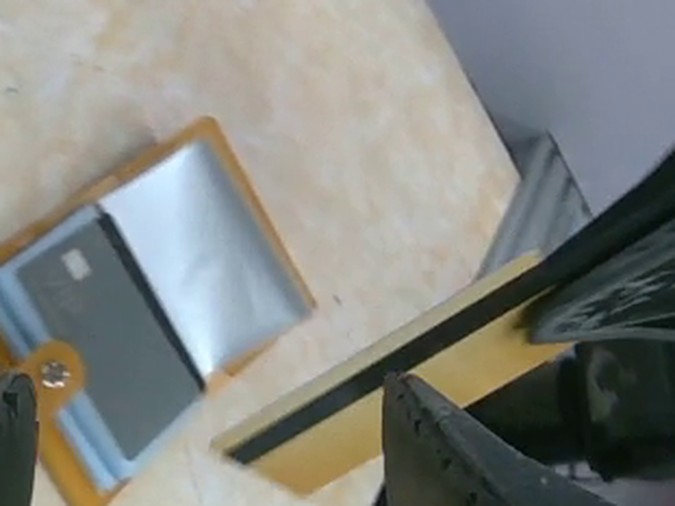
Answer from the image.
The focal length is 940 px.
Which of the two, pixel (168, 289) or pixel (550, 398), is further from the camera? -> pixel (550, 398)
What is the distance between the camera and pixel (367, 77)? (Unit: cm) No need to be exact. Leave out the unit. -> 60
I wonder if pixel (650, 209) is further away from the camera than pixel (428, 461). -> yes
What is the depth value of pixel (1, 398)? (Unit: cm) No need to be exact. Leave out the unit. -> 12
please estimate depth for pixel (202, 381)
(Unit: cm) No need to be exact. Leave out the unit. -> 39
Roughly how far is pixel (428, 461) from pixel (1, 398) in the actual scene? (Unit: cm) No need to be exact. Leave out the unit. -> 6
